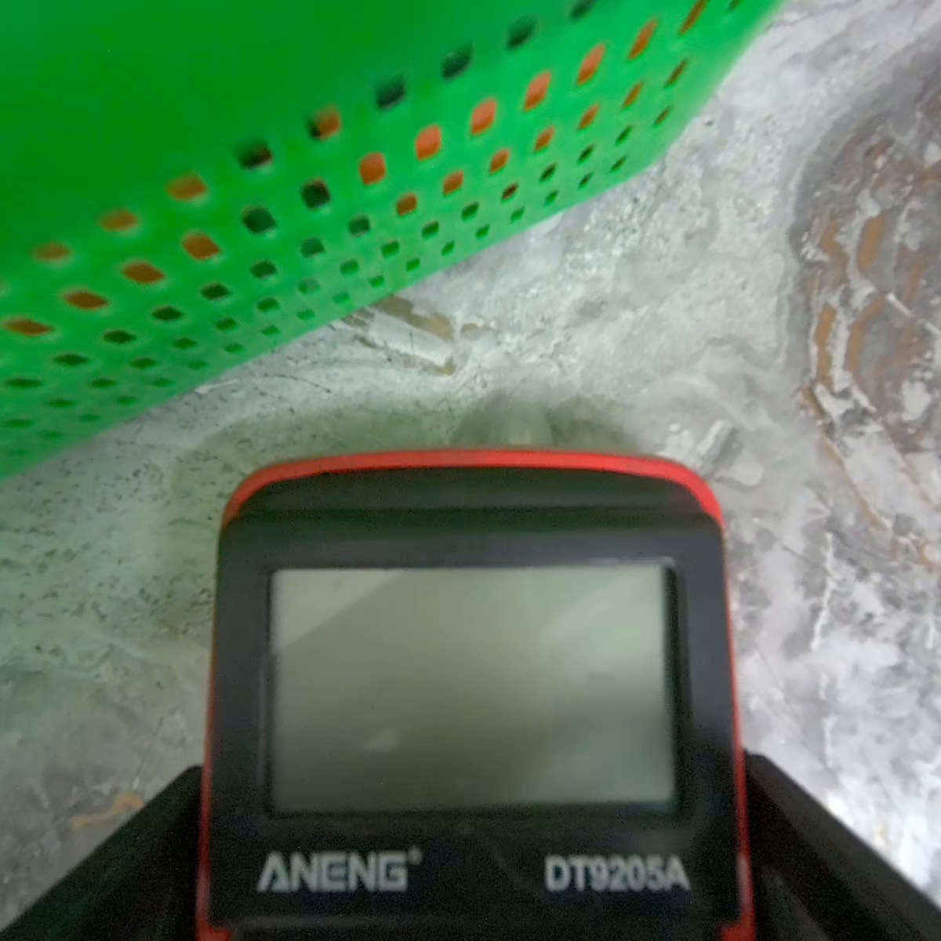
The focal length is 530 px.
Q: Find which of the orange-cased black-faced multimeter at [476, 766] and the bright green perforated plastic basket at [188, 171] is closer to the robot's fingertips.
A: the orange-cased black-faced multimeter
